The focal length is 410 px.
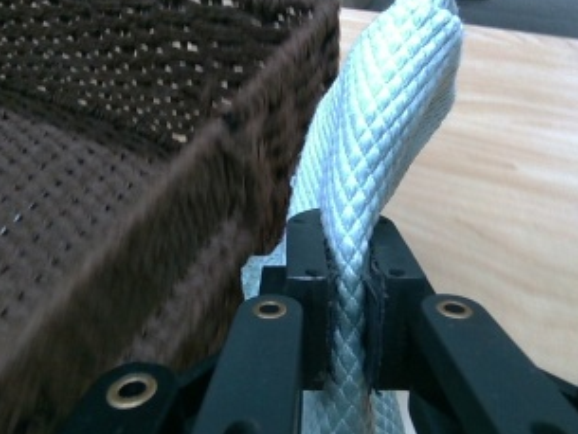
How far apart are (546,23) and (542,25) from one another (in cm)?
1.9

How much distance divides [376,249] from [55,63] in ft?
1.05

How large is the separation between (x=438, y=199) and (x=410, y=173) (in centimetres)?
2.7

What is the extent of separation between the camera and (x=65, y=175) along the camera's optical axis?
28.7 cm

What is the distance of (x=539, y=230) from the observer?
22.8 centimetres

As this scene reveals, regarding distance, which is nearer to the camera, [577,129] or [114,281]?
[114,281]

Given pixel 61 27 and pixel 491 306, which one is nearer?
pixel 491 306

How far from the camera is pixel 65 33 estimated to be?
287 millimetres

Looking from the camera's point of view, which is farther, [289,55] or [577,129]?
[577,129]

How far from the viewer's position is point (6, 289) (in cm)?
23.2

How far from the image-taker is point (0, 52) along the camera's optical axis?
0.33m

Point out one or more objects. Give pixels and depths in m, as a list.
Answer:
- pale blue quilted cloth (383, 124): 0.087 m

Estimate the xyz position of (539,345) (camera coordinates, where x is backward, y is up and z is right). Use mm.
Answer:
(-188, -60, 117)

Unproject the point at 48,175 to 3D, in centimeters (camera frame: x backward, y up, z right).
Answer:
(-28.8, 2.9, -16.6)

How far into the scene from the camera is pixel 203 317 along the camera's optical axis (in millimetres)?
144

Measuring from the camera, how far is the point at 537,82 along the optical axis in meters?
0.32

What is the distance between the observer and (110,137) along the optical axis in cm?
30.7

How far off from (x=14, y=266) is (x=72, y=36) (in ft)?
0.52
